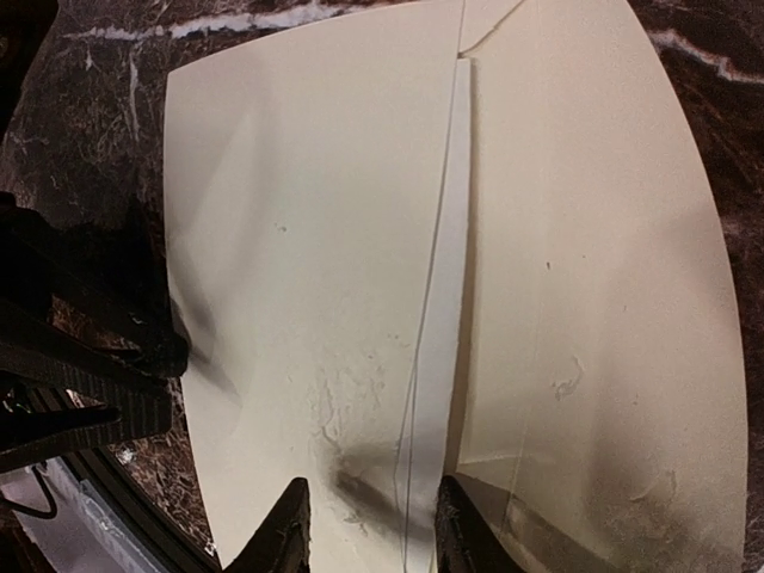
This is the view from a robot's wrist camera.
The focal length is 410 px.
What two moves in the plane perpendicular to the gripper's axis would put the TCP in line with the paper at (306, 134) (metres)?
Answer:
left: 0.016 metres / up: 0.080 metres
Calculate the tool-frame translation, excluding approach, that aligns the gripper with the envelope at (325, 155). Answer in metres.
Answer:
left: 0.011 metres / up: 0.075 metres
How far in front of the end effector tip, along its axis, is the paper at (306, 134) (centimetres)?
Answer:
~3.6 centimetres
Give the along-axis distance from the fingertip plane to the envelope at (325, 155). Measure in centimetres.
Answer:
~3.2 centimetres
